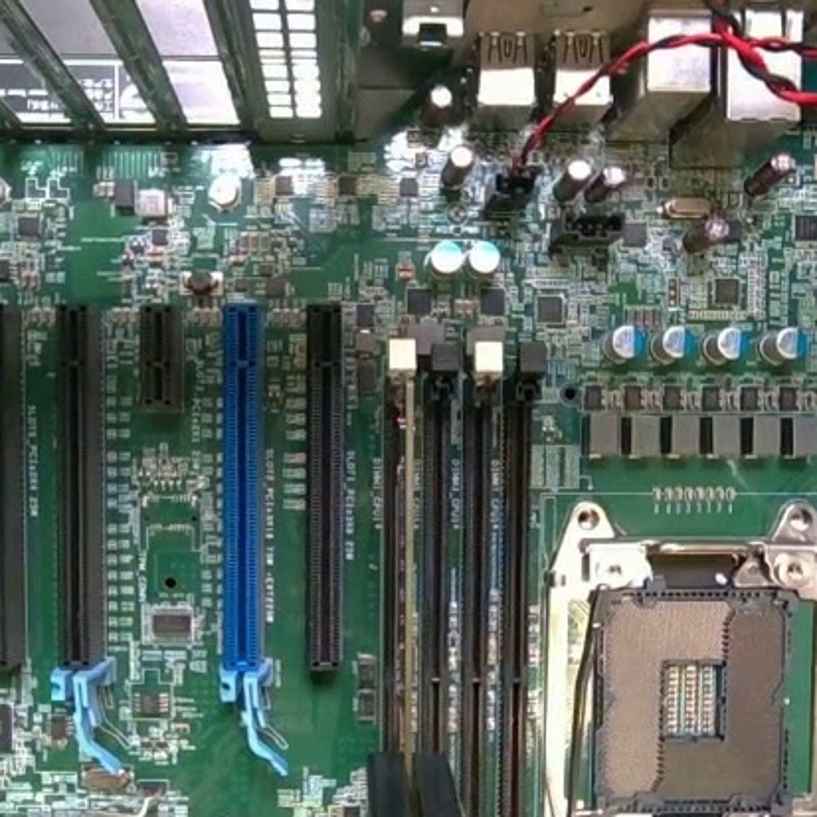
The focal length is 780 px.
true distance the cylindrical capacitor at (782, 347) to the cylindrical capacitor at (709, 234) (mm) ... 34
